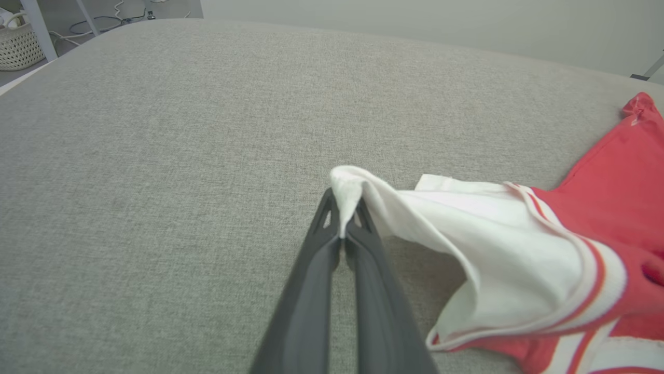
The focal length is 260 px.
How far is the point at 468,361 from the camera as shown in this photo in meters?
0.118

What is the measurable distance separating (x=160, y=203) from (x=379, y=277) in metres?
0.142

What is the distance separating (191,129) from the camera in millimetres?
189

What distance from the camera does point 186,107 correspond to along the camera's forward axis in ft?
0.672

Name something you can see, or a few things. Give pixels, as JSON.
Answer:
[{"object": "wicker basket", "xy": [18, 43]}, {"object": "white sleeve", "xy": [498, 233]}]

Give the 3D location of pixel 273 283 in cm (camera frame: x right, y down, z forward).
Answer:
(-3.0, 5.5, 12.9)

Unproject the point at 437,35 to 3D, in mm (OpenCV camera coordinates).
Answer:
(255, -342, 600)

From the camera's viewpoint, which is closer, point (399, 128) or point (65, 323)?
point (65, 323)

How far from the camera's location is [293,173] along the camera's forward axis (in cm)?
17.1

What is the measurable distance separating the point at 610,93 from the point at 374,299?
46.1 centimetres

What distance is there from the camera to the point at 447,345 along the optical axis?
11.6cm

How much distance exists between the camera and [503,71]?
0.309 m

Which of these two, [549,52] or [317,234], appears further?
[549,52]

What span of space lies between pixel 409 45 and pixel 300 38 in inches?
5.79

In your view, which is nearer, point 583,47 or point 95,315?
point 95,315

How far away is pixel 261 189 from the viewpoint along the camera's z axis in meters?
0.160

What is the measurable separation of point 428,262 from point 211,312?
0.384 feet

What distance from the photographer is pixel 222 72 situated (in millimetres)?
242
